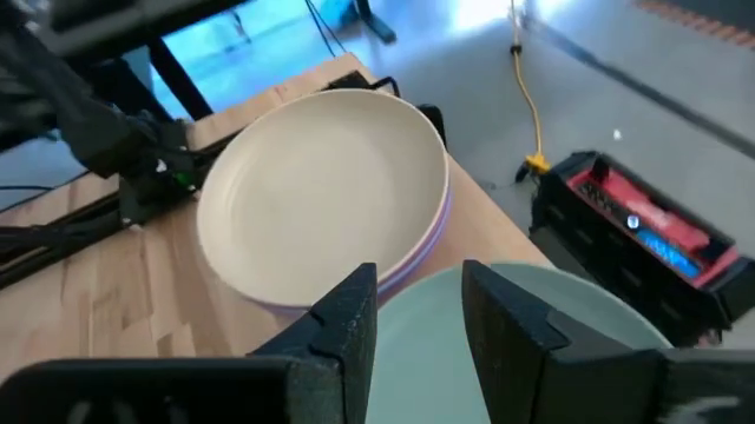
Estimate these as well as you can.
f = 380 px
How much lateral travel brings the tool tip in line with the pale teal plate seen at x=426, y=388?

0.5 inches to the right

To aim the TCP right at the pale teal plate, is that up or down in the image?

down

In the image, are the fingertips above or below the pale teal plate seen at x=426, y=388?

above

